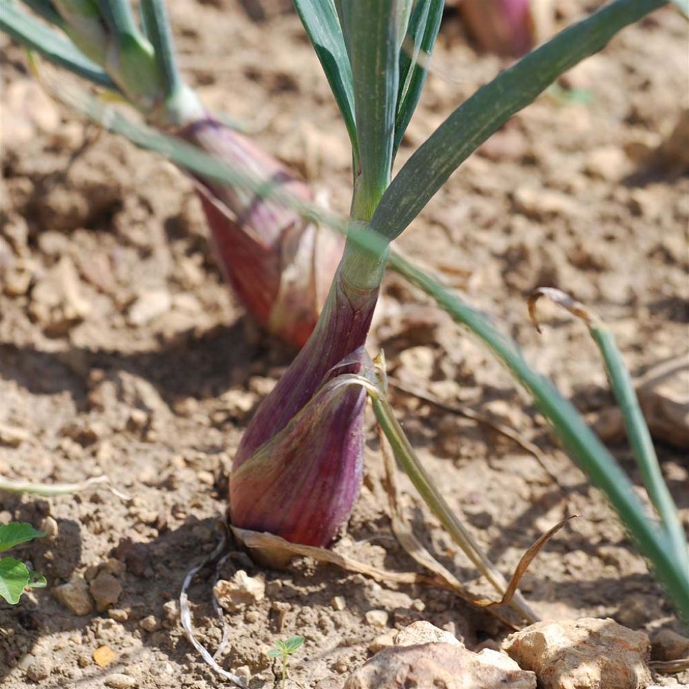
- the purple onion skin at column 312, row 440 measured width (cm): 3.5
- the purple onion skin at column 312, row 440 major axis length (cm): 8.0
